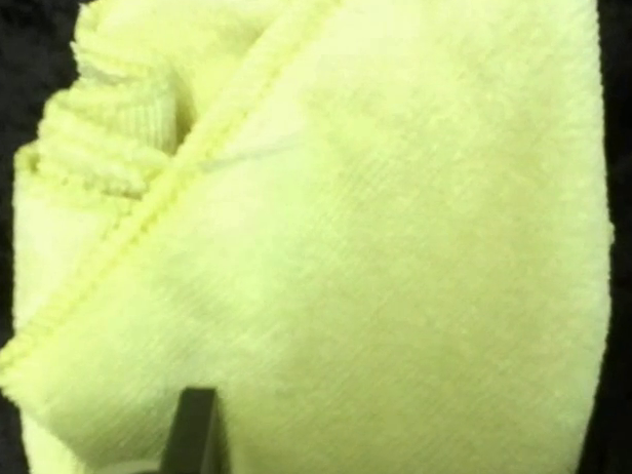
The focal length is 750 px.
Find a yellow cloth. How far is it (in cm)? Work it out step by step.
Location: (315, 218)
Opposite edges: (15, 263), (607, 263)
Span in pixels = 607 - 15 = 592 px
Actual span ~ 12.0 cm
Depth = focal length * actual span / span in pixels = 750 * 12.0 / 592 = 15.2 cm
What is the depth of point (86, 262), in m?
0.150
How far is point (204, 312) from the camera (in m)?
0.152
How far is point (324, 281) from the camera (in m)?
0.152
